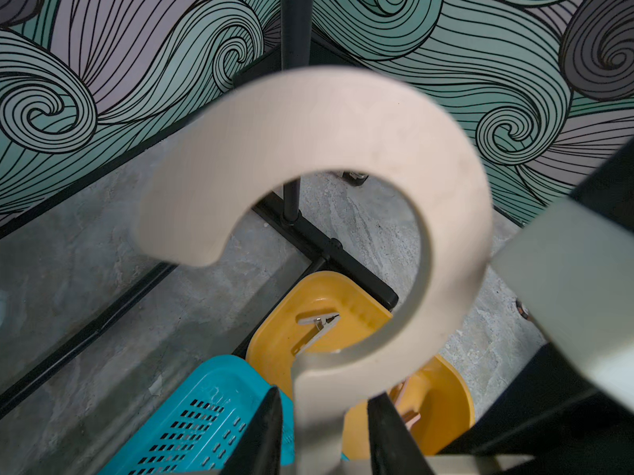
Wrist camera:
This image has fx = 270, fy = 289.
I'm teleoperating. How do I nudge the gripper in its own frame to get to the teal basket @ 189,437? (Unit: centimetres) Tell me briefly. 14.1 cm to the left, 20.4 cm down and 9.8 cm forward.
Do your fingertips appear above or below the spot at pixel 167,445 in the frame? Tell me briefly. The fingertips appear above the spot at pixel 167,445 in the frame.
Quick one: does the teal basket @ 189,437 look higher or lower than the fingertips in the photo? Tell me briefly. The teal basket @ 189,437 is lower in the photo.
